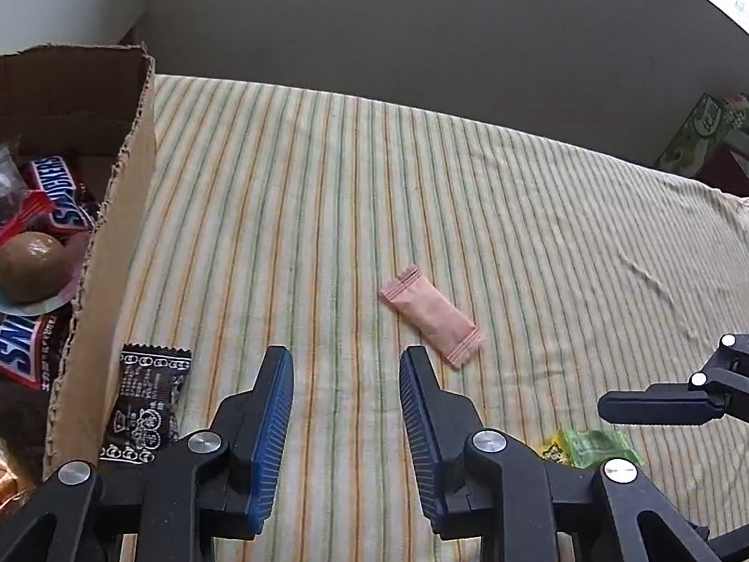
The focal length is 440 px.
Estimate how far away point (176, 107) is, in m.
0.244
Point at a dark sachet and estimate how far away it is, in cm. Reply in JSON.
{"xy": [148, 404], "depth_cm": 13.4}
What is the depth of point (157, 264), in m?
0.180
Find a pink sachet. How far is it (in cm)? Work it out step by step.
Pixel: (430, 318)
Endpoints: (394, 278), (472, 355)
Size in pixels = √((472 - 394)² + (355 - 278)²) = 110 px
Real size ≈ 5.0 cm
Distance from the camera = focal length × real size / size in pixels = 440 × 5.0 / 110 = 20.0 cm
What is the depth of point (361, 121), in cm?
26.9
